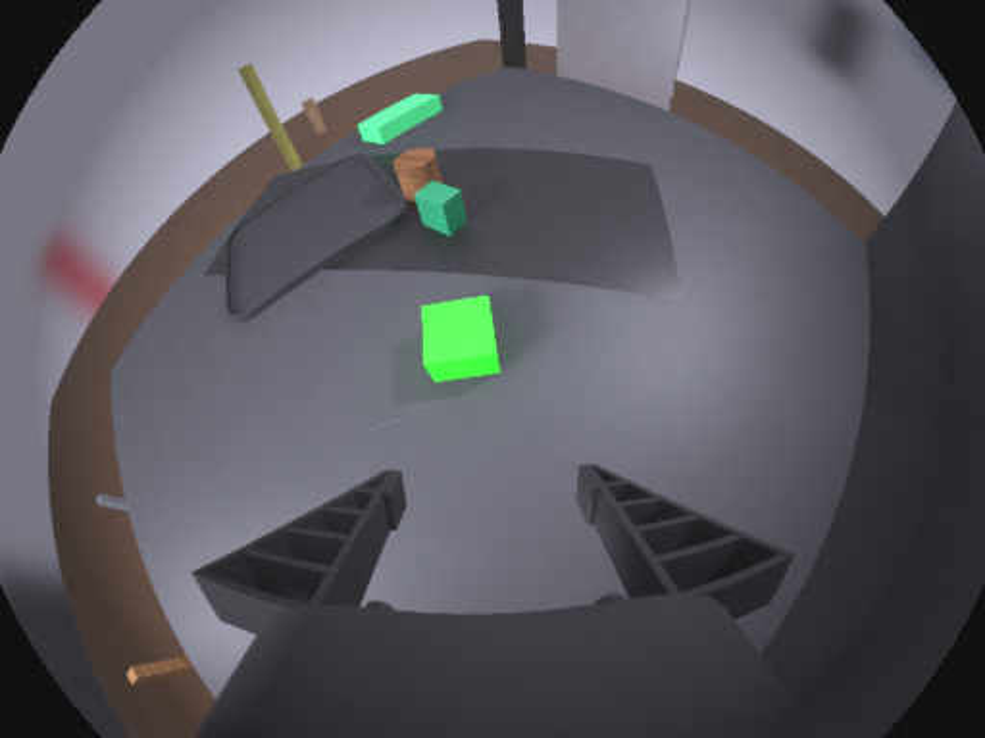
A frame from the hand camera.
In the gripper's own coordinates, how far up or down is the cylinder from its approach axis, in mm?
241mm up.
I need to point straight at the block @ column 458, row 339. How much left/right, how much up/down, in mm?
22mm to the left; 44mm up.
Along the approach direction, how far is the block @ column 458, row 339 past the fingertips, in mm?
About 146mm.
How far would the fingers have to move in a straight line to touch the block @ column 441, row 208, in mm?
About 295mm.
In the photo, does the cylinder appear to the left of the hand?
Yes.
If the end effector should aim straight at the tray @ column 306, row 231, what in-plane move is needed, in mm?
251mm to the left; 189mm up.
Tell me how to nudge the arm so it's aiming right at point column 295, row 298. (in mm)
227mm to the left; 89mm up.
